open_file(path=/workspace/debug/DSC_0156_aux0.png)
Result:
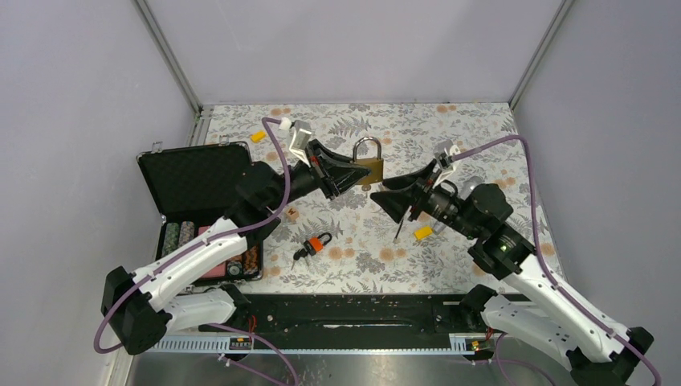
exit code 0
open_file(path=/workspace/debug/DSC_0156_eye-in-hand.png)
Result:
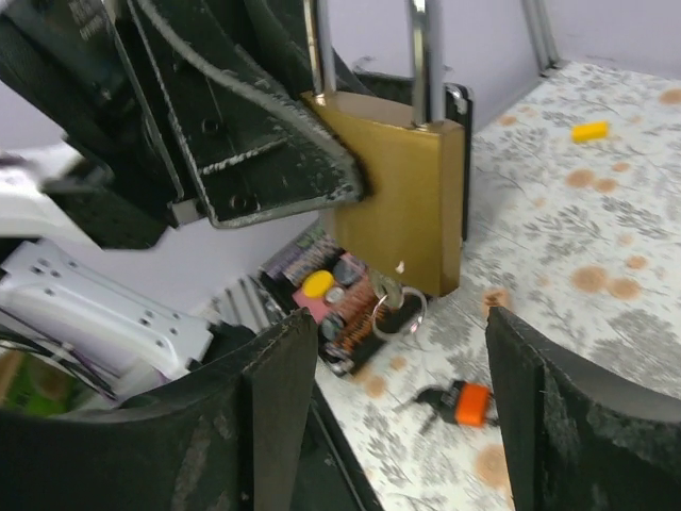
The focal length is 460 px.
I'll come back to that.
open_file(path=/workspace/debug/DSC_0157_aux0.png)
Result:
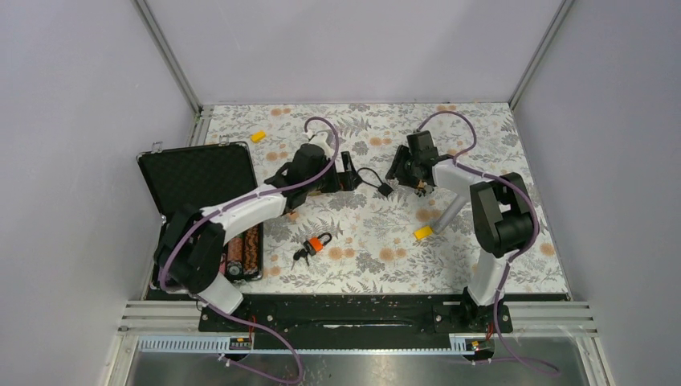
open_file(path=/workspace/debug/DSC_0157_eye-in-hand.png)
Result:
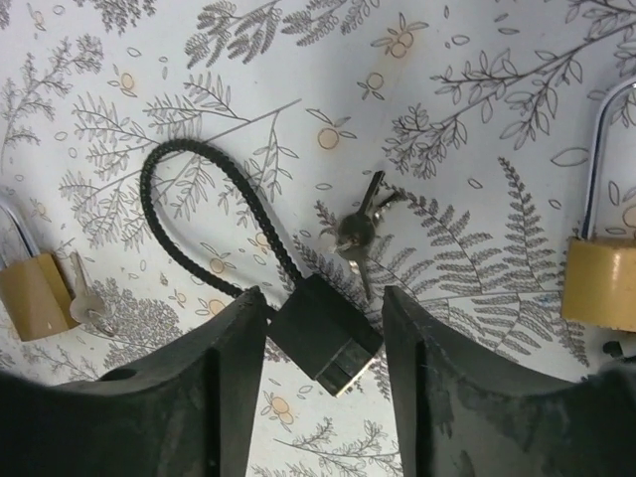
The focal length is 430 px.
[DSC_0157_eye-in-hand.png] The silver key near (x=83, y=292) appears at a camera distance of 27cm.
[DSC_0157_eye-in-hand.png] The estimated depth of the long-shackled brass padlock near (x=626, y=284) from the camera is 13cm.
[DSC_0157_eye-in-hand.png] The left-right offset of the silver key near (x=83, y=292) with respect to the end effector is 15cm left.
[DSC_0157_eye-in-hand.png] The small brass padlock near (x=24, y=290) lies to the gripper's left.
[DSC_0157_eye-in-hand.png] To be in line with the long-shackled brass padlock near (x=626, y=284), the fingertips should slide 9cm right.
